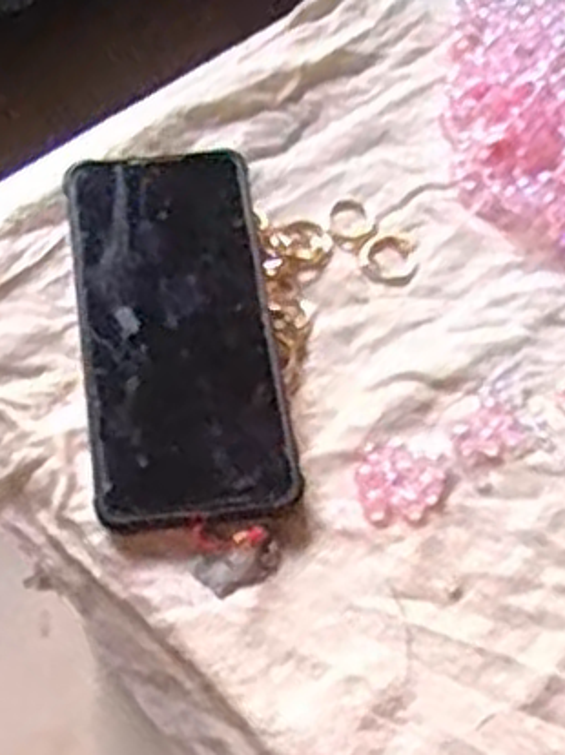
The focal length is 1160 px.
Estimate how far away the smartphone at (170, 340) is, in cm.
44.9
